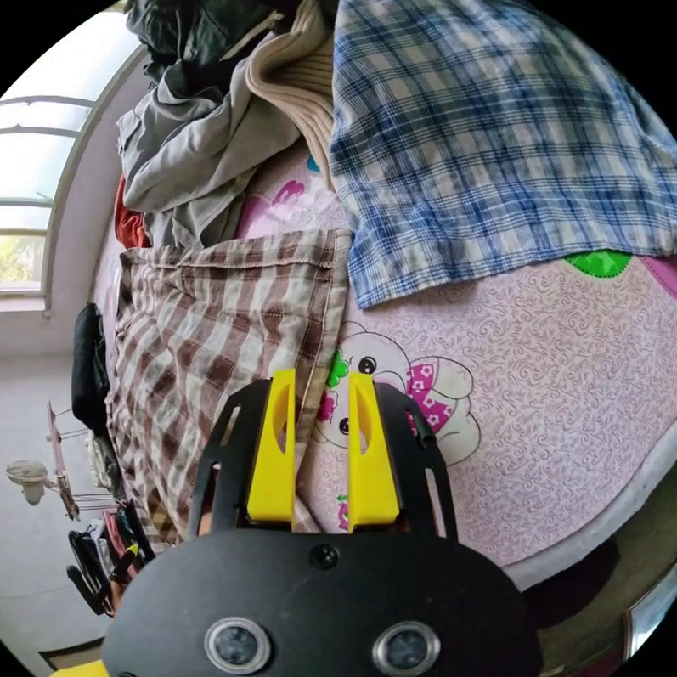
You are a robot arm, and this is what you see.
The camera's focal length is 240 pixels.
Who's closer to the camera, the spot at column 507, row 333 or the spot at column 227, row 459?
the spot at column 227, row 459
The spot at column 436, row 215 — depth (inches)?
5.8 in
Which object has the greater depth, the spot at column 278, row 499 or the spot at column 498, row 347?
the spot at column 498, row 347
